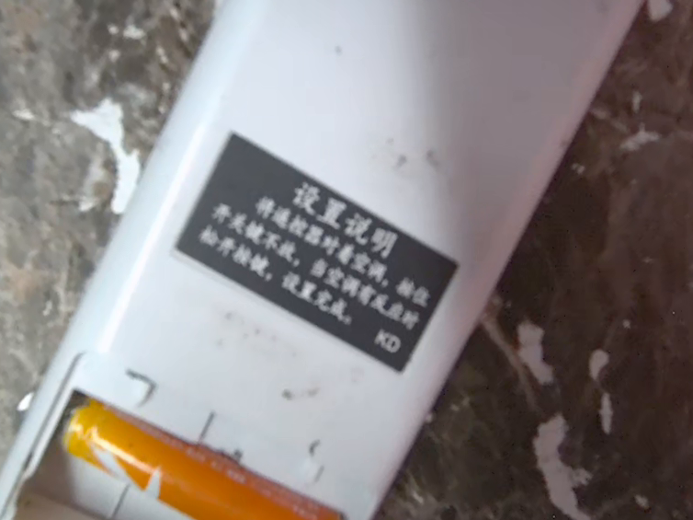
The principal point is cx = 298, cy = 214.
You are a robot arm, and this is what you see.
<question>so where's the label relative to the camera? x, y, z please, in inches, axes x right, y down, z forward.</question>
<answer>(-0.1, -0.1, 3.4)</answer>
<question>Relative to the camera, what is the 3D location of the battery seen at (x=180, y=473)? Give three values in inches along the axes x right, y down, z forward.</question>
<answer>(-0.7, 1.2, 3.5)</answer>
